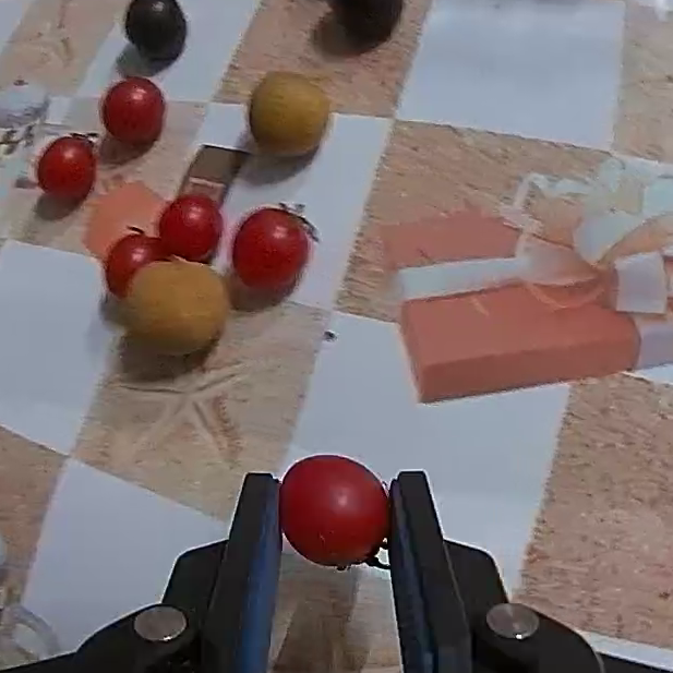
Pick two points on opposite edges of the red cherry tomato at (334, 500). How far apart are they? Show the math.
Real size ≈ 2.0 cm
Edge pixels: (334, 455), (334, 567)
Apparent size = 567 − 455 = 112 px
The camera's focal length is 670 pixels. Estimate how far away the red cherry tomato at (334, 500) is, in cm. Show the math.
Distance from the camera = focal length × real size / apparent size = 670 × 2.0 / 112 = 12.0 cm
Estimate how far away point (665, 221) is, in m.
0.166
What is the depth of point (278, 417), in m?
0.178
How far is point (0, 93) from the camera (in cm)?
26.2
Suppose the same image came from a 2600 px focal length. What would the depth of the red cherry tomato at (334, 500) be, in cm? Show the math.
Distance from the camera = focal length × real size / apparent size = 2600 × 2.0 / 112 = 46.4 cm
